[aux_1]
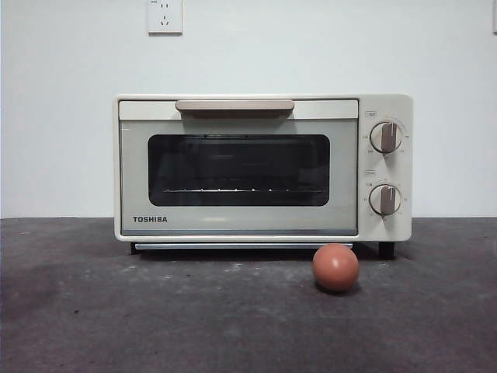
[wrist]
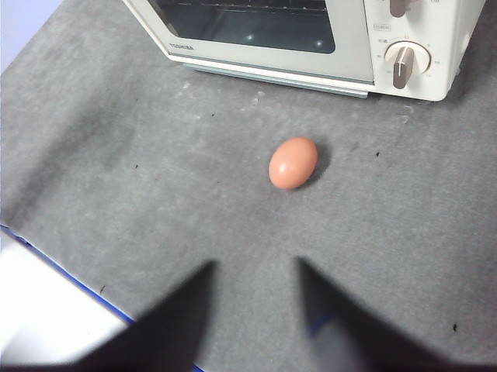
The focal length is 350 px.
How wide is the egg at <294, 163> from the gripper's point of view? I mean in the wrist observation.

around 4.2cm

